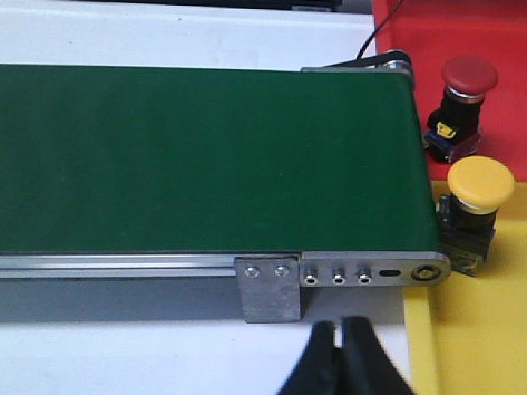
Width-wise, the yellow cap comes in at 35 mm.
The yellow cap seen at (481, 181) lies at a distance from the red button seen at (469, 74) of about 96 mm.
Width-wise, the red button comes in at 37 mm.
